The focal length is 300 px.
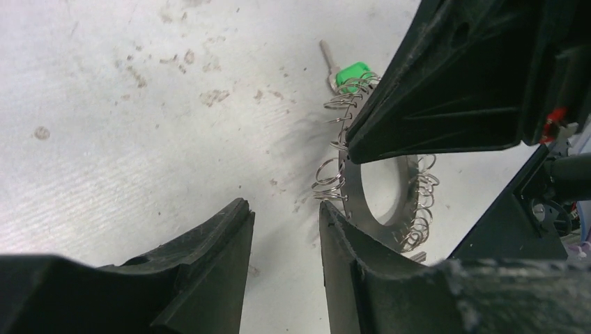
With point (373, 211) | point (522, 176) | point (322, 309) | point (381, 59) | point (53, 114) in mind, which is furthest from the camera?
point (522, 176)

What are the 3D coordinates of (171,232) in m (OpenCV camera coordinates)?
(-0.075, 0.038, 0.183)

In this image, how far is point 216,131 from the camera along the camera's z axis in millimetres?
209

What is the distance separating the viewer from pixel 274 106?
236 millimetres

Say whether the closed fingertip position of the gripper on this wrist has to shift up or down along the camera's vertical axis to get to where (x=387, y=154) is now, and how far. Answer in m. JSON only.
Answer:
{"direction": "up", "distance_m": 0.026}

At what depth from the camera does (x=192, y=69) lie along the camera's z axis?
21.0 cm

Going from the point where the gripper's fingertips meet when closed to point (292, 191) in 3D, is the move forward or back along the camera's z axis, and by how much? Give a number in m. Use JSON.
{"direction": "forward", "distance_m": 0.079}

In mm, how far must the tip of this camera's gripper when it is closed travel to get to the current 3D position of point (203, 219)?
71

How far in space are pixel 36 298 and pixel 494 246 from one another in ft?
1.316

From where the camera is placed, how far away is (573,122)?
0.395 ft

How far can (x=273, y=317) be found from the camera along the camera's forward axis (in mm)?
202

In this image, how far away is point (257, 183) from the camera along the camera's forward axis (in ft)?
0.710

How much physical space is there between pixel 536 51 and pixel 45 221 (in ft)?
0.754

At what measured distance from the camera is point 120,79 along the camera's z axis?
18.7 centimetres

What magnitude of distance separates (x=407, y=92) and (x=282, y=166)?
0.387 ft

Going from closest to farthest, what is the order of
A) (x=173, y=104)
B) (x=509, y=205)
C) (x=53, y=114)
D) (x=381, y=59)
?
(x=53, y=114) < (x=173, y=104) < (x=381, y=59) < (x=509, y=205)

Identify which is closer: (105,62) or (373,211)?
(105,62)

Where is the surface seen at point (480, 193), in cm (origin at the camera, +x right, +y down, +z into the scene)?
(21.5, 2.6, 34.4)

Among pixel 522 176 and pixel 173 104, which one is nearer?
pixel 173 104

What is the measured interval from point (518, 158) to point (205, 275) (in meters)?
0.465

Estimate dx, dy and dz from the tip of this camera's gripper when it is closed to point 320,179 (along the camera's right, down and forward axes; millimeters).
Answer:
(27, -10, 94)

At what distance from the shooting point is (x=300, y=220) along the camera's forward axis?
227mm

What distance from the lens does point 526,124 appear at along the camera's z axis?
126 millimetres

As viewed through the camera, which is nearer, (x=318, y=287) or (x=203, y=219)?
(x=203, y=219)

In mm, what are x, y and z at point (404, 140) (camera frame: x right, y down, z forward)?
(56, -15, 151)

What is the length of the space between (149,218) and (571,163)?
19.54 inches

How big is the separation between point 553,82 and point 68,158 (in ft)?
0.750
